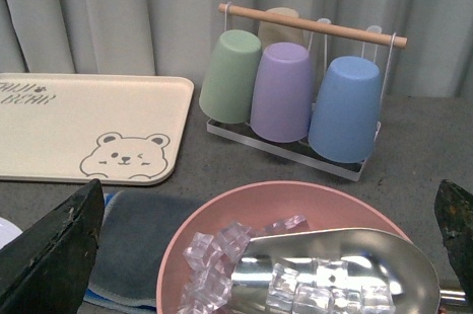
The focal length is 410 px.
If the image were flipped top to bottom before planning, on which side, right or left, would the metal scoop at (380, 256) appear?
right

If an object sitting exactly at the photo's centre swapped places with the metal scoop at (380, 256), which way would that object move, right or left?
right

